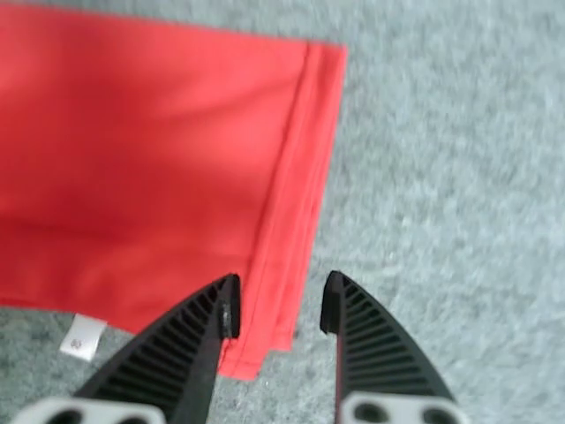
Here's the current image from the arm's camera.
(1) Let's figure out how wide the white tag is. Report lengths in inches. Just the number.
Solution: 0.6
